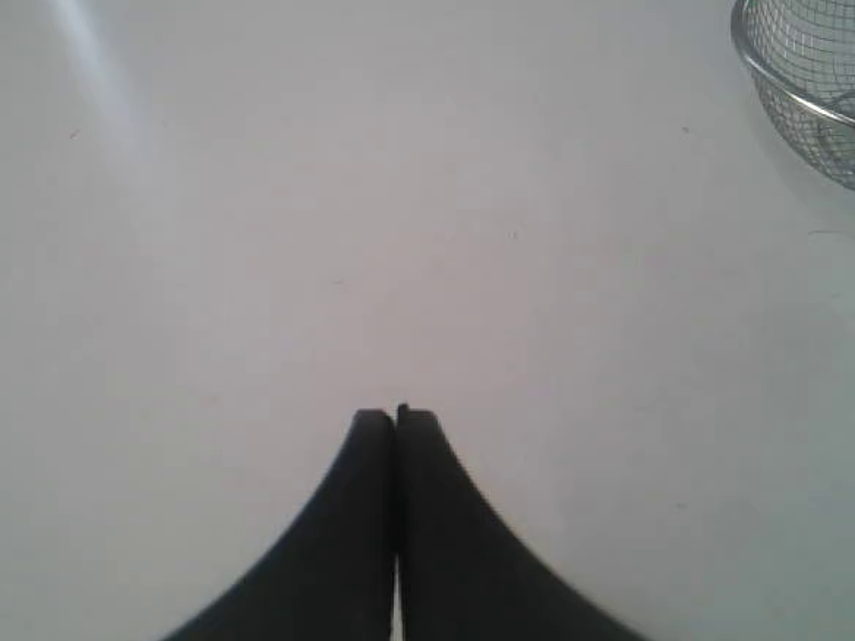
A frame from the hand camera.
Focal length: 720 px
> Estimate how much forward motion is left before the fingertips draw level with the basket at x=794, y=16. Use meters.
about 0.306 meters
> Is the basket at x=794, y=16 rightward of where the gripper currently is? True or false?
true
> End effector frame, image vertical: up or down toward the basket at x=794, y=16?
up
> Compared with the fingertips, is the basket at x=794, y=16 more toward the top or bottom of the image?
top
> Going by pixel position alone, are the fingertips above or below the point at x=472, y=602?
above
